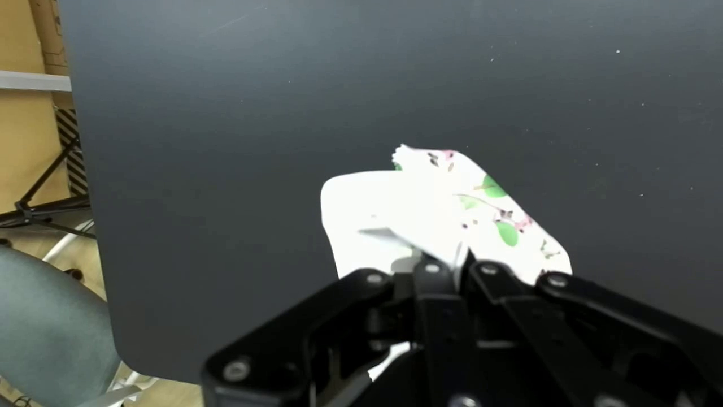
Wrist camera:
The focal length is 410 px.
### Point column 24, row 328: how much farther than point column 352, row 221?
41.1 inches

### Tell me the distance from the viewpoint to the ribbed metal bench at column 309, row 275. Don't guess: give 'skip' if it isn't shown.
skip

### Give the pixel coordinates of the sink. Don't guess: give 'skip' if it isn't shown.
skip

